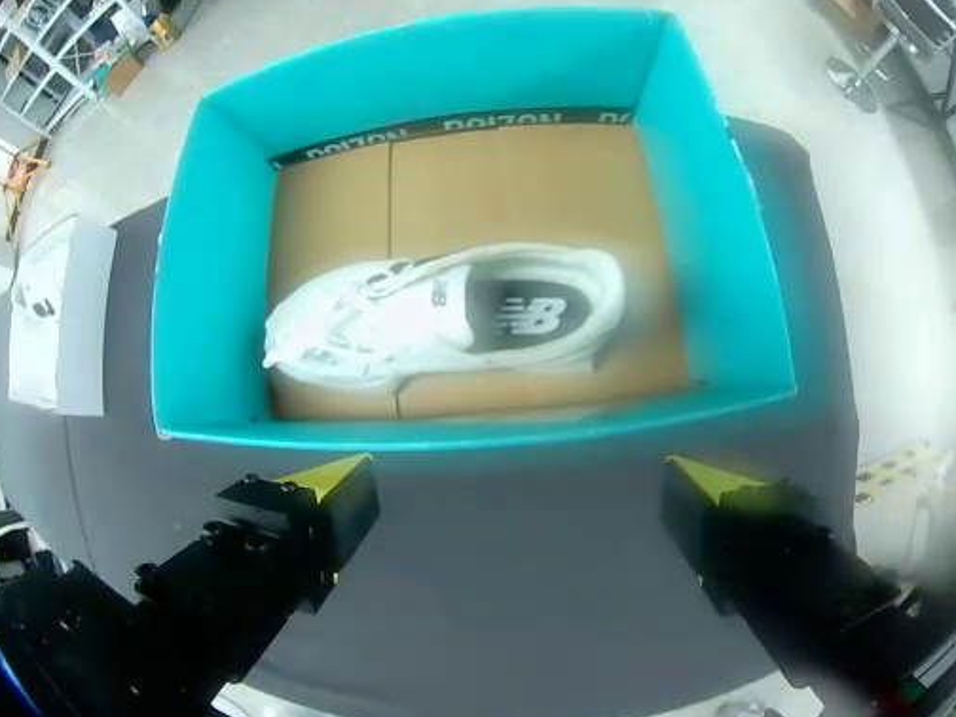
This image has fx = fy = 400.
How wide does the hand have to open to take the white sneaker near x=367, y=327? About 7.2 cm.
